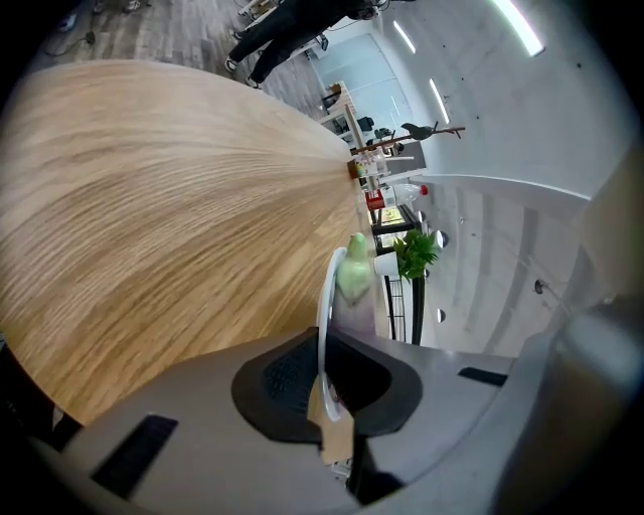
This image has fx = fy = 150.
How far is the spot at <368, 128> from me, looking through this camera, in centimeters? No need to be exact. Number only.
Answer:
352
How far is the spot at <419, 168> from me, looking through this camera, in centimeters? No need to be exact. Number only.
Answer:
386
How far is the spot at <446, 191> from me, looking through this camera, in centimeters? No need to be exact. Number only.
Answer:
397
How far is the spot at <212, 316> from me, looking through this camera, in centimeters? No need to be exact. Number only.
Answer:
7
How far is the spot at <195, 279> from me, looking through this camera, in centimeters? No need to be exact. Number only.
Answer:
7
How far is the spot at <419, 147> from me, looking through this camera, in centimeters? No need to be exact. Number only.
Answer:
355
